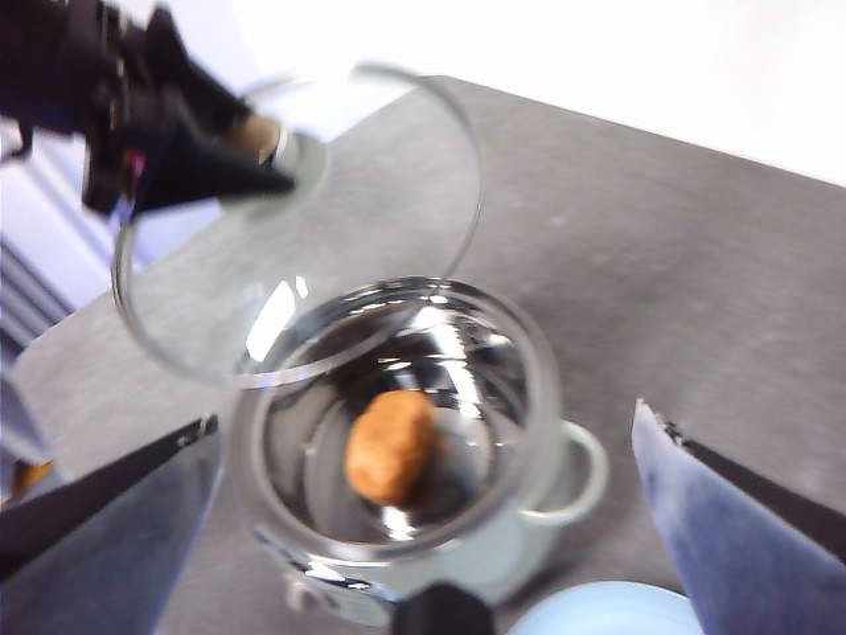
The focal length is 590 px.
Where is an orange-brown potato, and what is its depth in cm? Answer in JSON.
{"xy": [391, 437], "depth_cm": 43.4}
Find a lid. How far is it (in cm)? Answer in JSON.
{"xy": [221, 287], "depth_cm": 76.2}
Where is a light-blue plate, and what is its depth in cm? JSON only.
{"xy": [598, 607], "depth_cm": 41.5}
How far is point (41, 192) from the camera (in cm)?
126.5
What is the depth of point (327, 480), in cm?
49.1
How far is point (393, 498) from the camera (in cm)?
42.9
